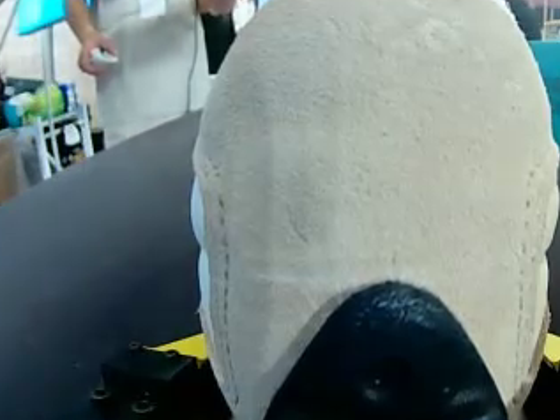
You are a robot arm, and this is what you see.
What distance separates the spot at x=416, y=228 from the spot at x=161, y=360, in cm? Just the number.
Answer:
6.5
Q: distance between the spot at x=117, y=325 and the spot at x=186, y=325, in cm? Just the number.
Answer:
3.8
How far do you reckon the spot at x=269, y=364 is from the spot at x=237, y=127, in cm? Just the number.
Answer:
4.3
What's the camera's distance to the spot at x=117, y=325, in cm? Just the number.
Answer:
16.6
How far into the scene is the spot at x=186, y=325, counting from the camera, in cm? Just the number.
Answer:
16.3
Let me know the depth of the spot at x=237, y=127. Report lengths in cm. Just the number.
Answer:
6.5
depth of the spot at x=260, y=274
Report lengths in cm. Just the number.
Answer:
6.5
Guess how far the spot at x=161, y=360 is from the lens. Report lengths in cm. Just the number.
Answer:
8.1
